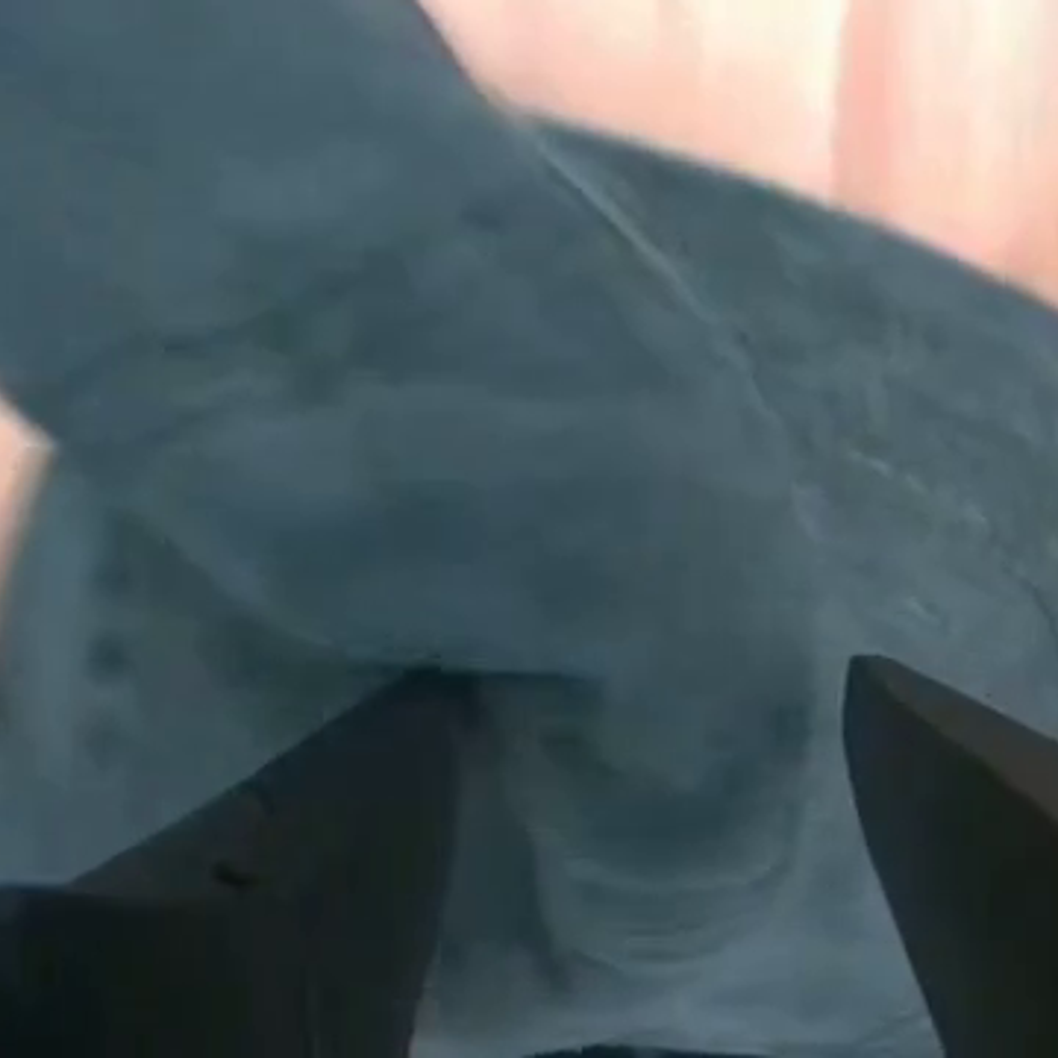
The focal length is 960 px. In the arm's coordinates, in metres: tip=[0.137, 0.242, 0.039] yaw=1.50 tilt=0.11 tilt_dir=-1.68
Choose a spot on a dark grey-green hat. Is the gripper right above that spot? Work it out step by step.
Dark grey-green hat: at (818, 501)
Going straight down, the gripper lands at: (668, 639)
Error right in the picture: about 0.020 m
Error up in the picture: about 0.012 m
Picture right, in the arm's axes = (cos(yaw), sin(yaw)) = (cos(1.50), sin(1.50)) = (0.071, 0.997)
Picture up, in the arm's axes = (-sin(yaw), cos(yaw)) = (-0.997, 0.071)
Move = error right * picture right + error up * picture up = 0.020 * (0.071, 0.997) + 0.012 * (-0.997, 0.071) = (-0.011, 0.021) m
Goal = tip + move = (0.137, 0.242) + (-0.011, 0.021) = (0.126, 0.263) m
Length of the move = sqrt((-0.011)^2 + 0.021^2) = 0.024 m
Lined up (within 0.02 m)? 0.024 >= 0.02, so no
